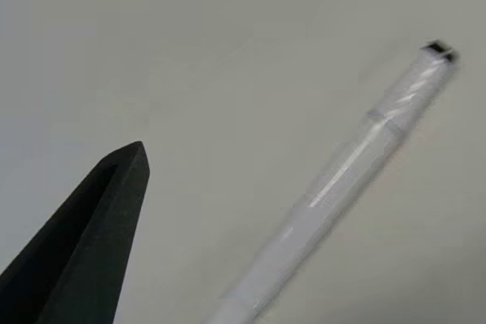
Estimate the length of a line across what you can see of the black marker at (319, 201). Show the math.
Actual size: about 1.8 cm
Endpoints: (306, 190), (341, 218)
Apparent size = sqrt((341 - 306)^2 + (218 - 190)^2) = 45 px
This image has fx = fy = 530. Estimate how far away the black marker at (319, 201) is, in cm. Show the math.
Depth = focal length * actual size / apparent size = 530 * 1.8 / 45 = 21.2 cm
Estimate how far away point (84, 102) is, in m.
0.24
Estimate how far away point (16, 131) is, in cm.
24.4
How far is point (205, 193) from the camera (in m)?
0.23
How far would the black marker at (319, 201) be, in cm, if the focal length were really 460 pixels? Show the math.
Depth = focal length * actual size / apparent size = 460 * 1.8 / 45 = 18.4 cm
